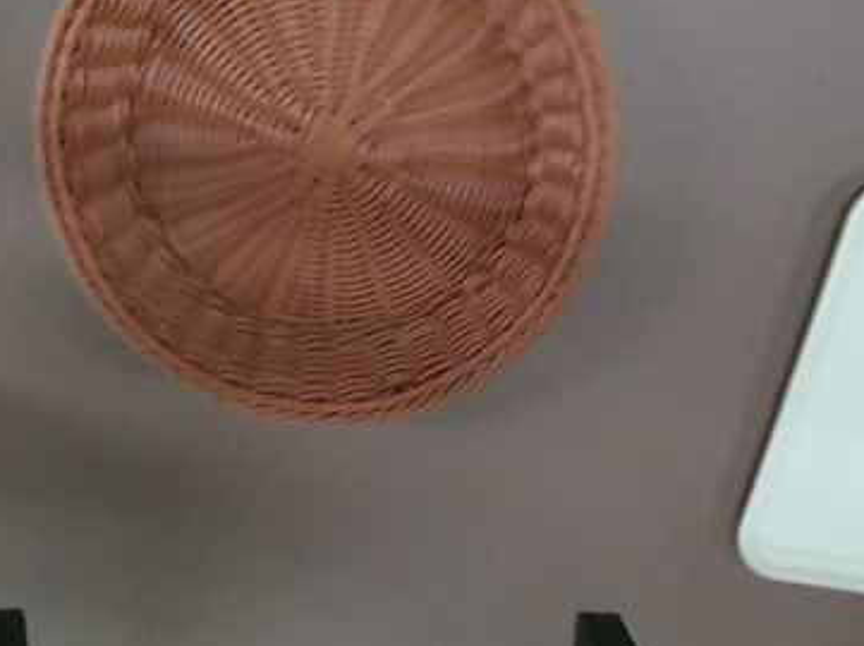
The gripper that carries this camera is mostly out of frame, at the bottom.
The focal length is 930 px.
(1) What is the current distance between the fingertips and the basket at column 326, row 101, in cm? Use a full sentence.
Solution: Measured at the fingertips, my distance to the basket is 38.0 cm.
